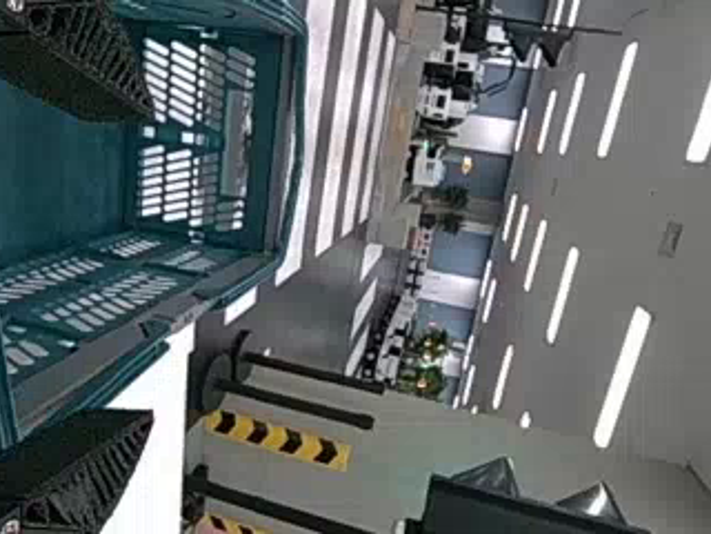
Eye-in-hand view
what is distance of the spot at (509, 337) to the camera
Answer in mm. about 8937mm
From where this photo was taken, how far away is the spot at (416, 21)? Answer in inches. about 233.2in
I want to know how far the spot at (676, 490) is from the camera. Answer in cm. about 262.1cm
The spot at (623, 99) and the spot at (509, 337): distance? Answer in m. about 4.702m
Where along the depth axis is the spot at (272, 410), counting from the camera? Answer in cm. about 266.7cm
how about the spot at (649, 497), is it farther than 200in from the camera no
